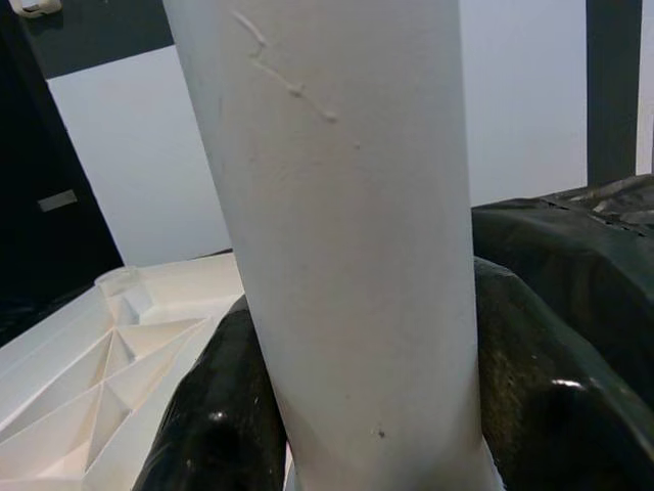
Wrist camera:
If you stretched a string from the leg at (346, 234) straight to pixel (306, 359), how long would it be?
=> 0.020 m.
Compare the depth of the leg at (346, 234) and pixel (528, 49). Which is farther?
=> Pixel (528, 49).
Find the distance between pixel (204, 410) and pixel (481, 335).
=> 0.043 m.
